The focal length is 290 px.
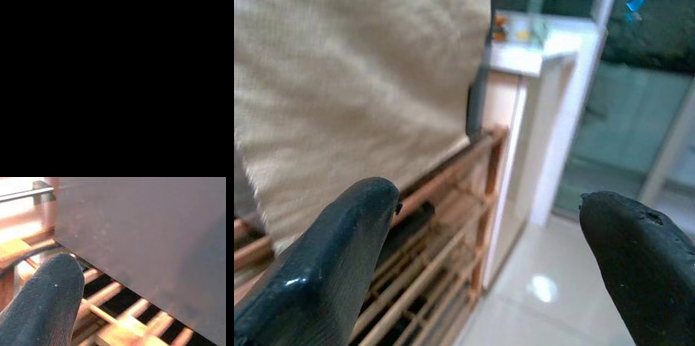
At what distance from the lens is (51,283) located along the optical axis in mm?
76

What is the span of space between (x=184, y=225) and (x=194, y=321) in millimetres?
120

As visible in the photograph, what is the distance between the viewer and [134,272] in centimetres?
37.7

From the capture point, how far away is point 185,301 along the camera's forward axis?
342 millimetres

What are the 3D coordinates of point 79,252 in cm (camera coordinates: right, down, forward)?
(-4.8, -1.2, 43.3)

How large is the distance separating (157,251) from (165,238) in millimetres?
21

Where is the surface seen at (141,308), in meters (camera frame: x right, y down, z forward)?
(0.036, 0.059, 0.361)

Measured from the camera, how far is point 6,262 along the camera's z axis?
1.337ft

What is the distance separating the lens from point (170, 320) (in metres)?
0.354

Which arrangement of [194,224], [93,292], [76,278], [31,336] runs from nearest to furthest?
[31,336], [76,278], [194,224], [93,292]

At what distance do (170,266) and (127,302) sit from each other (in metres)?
0.091

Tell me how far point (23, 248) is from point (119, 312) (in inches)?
6.37

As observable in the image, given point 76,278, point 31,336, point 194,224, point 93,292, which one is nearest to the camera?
point 31,336

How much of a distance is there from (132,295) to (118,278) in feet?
0.100

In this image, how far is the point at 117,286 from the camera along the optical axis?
0.389 metres

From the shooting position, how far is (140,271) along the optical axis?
36.9cm

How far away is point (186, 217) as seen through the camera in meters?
0.299

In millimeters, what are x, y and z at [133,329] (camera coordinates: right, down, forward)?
(23, 77, 326)

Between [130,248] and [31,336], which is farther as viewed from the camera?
[130,248]

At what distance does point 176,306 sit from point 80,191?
194mm

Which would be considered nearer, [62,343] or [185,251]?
[62,343]

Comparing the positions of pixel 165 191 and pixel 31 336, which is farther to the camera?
pixel 165 191

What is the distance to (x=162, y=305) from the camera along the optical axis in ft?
1.207
